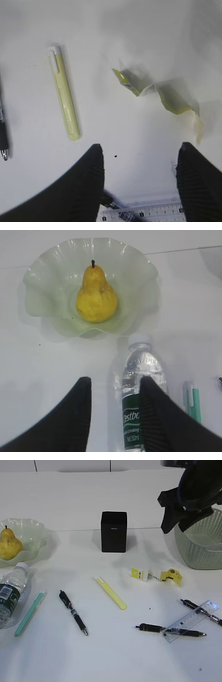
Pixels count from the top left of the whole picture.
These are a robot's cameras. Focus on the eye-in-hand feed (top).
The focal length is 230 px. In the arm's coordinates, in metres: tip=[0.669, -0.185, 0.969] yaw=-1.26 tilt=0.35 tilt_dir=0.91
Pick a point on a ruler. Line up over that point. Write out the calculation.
Ruler: pixel (145, 212)
Where the gripper would land: (162, 104)
Error right in the picture ≈ -0.019 m
Error up in the picture ≈ -0.136 m
Picture right, in the arm's axes = (cos(yaw), sin(yaw)) = (cos(-1.26), sin(-1.26)) = (0.306, -0.952)
Picture up, in the arm's axes = (-sin(yaw), cos(yaw)) = (0.952, 0.306)
Move = error right × picture right + error up × picture up = -0.019 × (0.306, -0.952) + (-0.136) × (0.952, 0.306) = (-0.135, -0.024) m
Goal = tip + move = (0.669, -0.185) + (-0.135, -0.024) = (0.534, -0.209) m
Length of the move = √((-0.135)² + (-0.024)²) = 0.137 m
Lined up to begin with (within 0.02 m)? 0.137 ≥ 0.02, so no
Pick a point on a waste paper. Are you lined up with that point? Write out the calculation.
Waste paper: pixel (158, 92)
Where the gripper would land: (162, 104)
Error right in the picture ≈ -0.006 m
Error up in the picture ≈ 0.014 m
Picture right, in the arm's axes = (cos(yaw), sin(yaw)) = (cos(-1.26), sin(-1.26)) = (0.306, -0.952)
Picture up, in the arm's axes = (-sin(yaw), cos(yaw)) = (0.952, 0.306)
Move = error right × picture right + error up × picture up = -0.006 × (0.306, -0.952) + 0.014 × (0.952, 0.306) = (0.011, 0.010) m
Goal = tip + move = (0.669, -0.185) + (0.011, 0.010) = (0.680, -0.175) m
Length of the move = √(0.011² + 0.010²) = 0.015 m
Lined up (within 0.02 m)? 0.015 < 0.02, so yes
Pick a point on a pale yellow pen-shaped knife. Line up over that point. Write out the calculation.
Pale yellow pen-shaped knife: pixel (64, 97)
Where the gripper would land: (162, 104)
Error right in the picture ≈ -0.134 m
Error up in the picture ≈ 0.004 m
Picture right, in the arm's axes = (cos(yaw), sin(yaw)) = (cos(-1.26), sin(-1.26)) = (0.306, -0.952)
Picture up, in the arm's axes = (-sin(yaw), cos(yaw)) = (0.952, 0.306)
Move = error right × picture right + error up × picture up = -0.134 × (0.306, -0.952) + 0.004 × (0.952, 0.306) = (-0.037, 0.129) m
Goal = tip + move = (0.669, -0.185) + (-0.037, 0.129) = (0.632, -0.056) m
Length of the move = √((-0.037)² + 0.129²) = 0.134 m
Lined up to begin with (within 0.02 m)? 0.134 ≥ 0.02, so no
